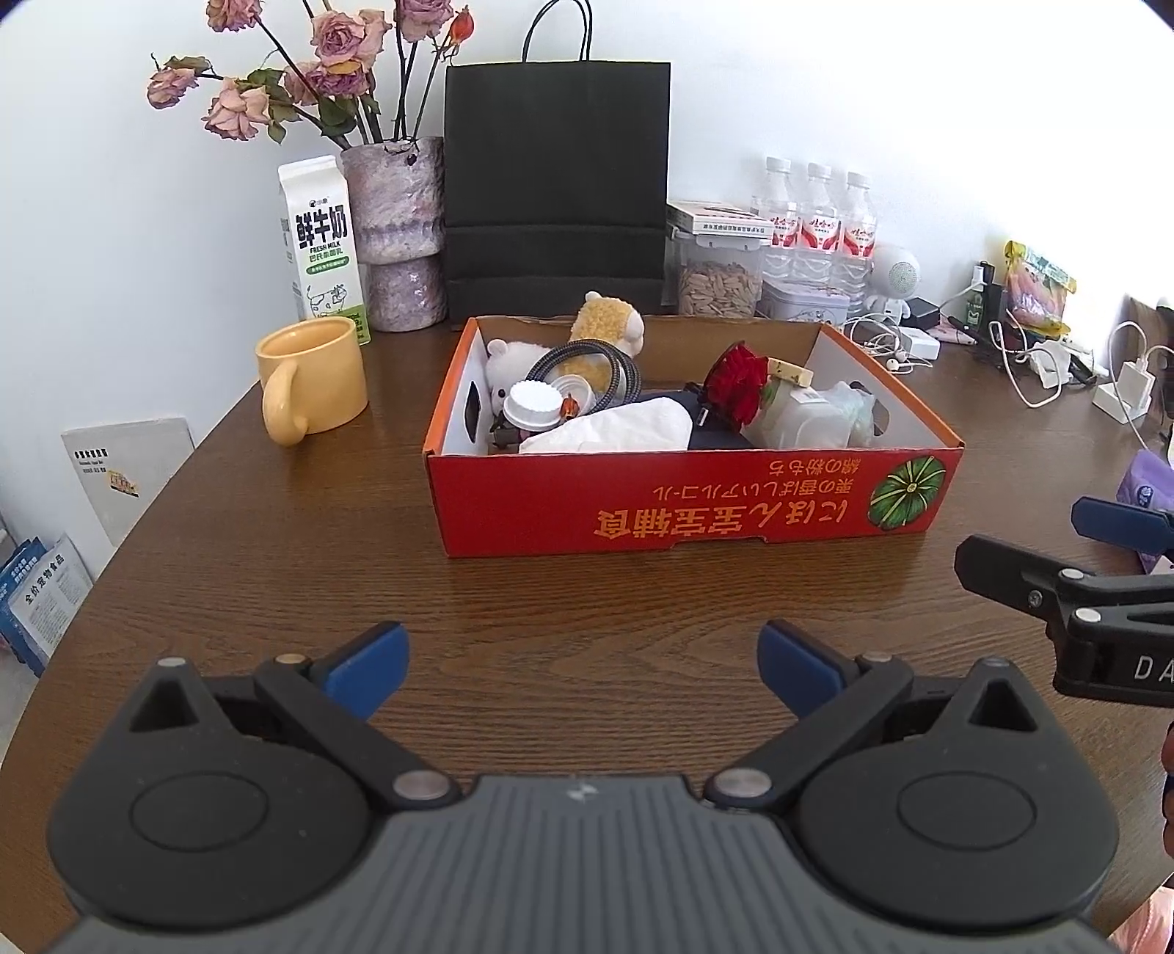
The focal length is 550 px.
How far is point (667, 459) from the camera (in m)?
0.276
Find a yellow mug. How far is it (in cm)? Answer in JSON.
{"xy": [312, 362], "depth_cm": 39.8}
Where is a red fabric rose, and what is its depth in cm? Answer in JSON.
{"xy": [735, 382], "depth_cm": 34.0}
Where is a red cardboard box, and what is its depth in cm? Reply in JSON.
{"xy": [503, 505], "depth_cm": 28.9}
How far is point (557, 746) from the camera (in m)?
0.218
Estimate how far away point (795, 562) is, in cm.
31.2
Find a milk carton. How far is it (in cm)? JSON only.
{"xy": [315, 223], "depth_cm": 49.6}
